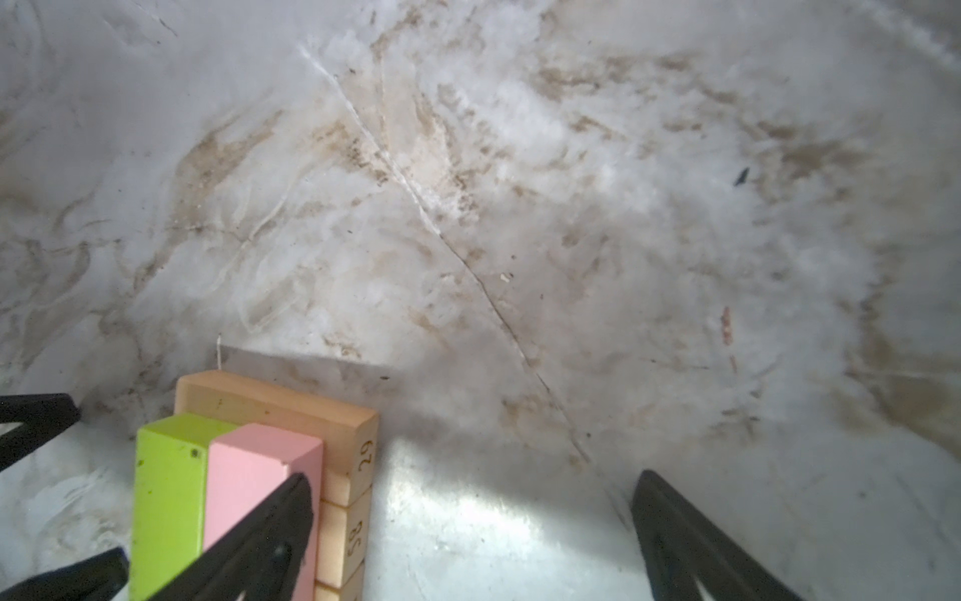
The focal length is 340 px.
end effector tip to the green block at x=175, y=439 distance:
9.1 centimetres
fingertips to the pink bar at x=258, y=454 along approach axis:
0.6 centimetres
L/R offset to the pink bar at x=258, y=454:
left by 6.0 centimetres
